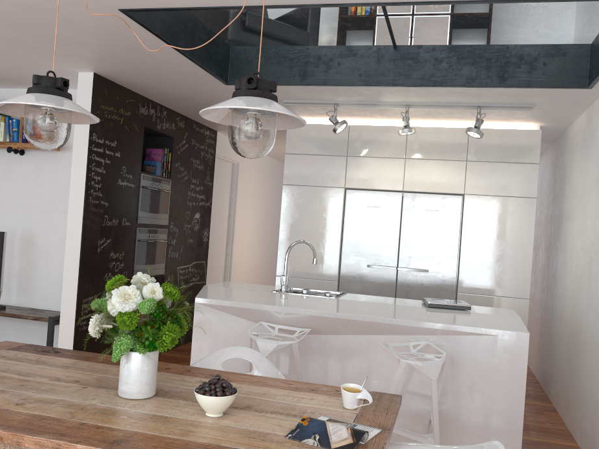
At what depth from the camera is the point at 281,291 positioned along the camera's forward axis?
424 centimetres

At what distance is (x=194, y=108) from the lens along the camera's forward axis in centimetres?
573

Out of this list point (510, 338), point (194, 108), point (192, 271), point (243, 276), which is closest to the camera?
point (510, 338)

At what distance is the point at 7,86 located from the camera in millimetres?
5381

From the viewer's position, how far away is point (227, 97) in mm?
5120

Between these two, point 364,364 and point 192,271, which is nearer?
point 364,364

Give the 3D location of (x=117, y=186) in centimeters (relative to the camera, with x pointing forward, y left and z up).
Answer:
(500, 158, 33)

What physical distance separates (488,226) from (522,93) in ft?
4.60

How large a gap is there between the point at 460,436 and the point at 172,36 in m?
3.06

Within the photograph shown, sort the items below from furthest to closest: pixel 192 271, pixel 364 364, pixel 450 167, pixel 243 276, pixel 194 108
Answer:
pixel 243 276 → pixel 192 271 → pixel 194 108 → pixel 450 167 → pixel 364 364

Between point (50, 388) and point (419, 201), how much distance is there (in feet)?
13.1

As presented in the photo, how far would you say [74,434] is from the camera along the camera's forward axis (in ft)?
5.44

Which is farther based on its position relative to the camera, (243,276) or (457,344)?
(243,276)

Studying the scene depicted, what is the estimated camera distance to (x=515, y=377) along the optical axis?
10.9 ft

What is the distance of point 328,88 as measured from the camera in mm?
4506

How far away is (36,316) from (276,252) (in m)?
5.10

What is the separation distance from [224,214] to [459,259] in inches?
135

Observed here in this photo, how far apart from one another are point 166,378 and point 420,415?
1829mm

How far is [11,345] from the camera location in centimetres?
272

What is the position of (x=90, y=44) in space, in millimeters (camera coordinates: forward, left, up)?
(3851, 1391, 1198)

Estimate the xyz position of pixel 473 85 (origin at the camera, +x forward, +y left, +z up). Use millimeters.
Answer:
(4119, -1259, 1002)

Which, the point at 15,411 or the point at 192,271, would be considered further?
the point at 192,271

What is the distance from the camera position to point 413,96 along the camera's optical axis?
4.56m
